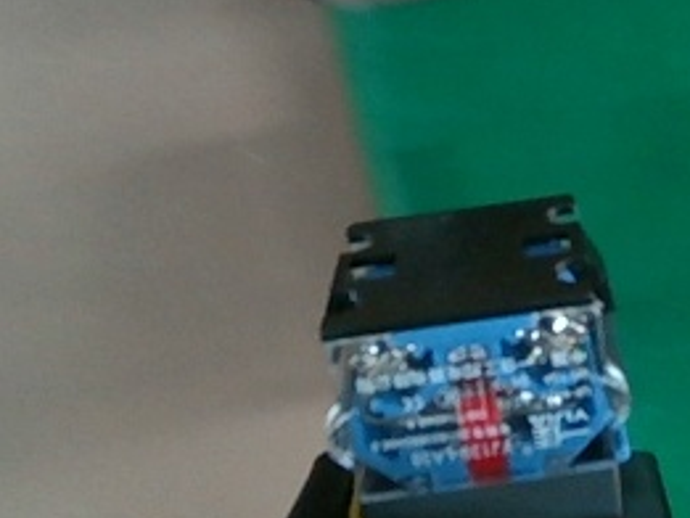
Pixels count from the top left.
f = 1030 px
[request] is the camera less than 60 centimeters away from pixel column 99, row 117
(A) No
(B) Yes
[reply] B
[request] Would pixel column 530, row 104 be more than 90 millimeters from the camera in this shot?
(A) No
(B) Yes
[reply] B
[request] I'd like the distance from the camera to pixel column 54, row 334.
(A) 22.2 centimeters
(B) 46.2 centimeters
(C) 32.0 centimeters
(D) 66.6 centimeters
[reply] C
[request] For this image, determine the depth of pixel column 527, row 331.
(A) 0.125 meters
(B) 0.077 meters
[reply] A
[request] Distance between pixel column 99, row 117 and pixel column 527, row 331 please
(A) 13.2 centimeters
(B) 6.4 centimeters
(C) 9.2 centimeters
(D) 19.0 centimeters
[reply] D
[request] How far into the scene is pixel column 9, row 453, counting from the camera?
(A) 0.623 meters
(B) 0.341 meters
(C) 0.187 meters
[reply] B
